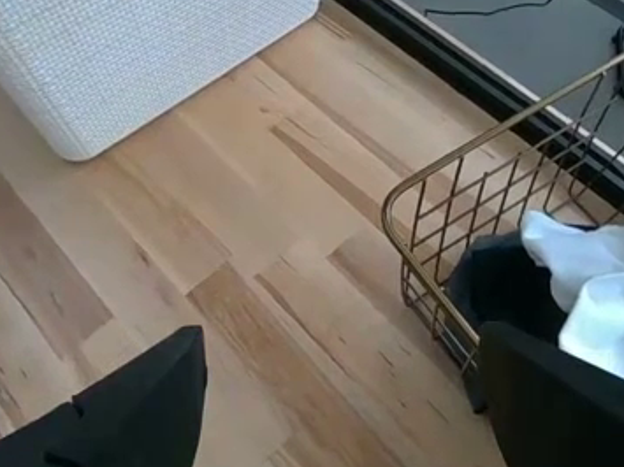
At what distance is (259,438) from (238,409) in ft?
0.071

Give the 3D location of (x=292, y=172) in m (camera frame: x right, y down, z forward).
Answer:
(-0.015, -0.045, 0.430)

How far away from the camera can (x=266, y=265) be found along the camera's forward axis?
1.293 feet

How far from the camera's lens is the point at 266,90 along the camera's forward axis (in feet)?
1.536

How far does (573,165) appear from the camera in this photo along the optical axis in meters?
0.426

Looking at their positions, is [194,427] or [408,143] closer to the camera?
[194,427]

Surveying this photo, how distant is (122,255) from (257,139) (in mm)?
136

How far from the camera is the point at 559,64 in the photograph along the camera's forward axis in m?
1.635

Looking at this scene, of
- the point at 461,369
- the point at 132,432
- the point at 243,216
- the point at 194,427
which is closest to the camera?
the point at 132,432

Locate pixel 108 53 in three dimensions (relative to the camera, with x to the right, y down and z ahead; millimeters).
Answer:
(-132, -116, 366)

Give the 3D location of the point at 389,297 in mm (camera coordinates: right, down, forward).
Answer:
(52, 43, 384)

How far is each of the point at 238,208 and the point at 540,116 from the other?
23.9cm

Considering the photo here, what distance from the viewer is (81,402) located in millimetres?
72

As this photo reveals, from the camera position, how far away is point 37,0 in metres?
0.304

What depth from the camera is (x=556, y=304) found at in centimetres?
31.9

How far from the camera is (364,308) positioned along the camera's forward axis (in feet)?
1.245

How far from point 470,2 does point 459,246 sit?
157.3 centimetres

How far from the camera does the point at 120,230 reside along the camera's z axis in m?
0.408

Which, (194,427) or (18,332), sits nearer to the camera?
(194,427)

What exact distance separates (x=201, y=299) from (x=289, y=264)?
65mm

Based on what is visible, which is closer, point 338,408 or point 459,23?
point 338,408

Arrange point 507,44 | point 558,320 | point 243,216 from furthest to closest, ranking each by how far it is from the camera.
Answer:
point 507,44 → point 243,216 → point 558,320

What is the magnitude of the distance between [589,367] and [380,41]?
44.7cm
